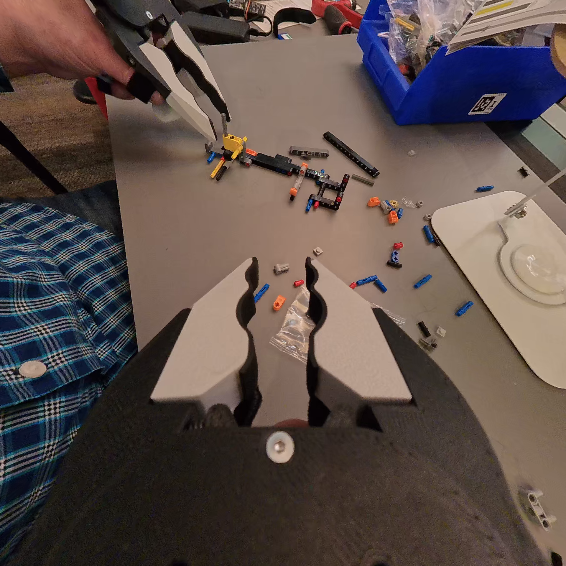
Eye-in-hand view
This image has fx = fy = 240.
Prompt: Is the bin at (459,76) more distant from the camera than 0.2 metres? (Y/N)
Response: Y

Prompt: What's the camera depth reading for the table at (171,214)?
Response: The depth of the table at (171,214) is 0.280 metres.

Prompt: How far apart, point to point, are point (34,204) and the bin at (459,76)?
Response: Measured in 3D, the distance from point (34,204) to the bin at (459,76) is 0.551 metres.

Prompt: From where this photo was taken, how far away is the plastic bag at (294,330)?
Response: The distance from the camera to the plastic bag at (294,330) is 0.235 metres.

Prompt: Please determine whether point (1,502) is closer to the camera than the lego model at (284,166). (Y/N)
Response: Y

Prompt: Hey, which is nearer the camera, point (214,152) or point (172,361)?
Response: Between point (214,152) and point (172,361), the lens is nearest to point (172,361).

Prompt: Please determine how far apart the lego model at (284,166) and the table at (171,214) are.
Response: From the lego model at (284,166) to the table at (171,214) it is 0.156 metres.

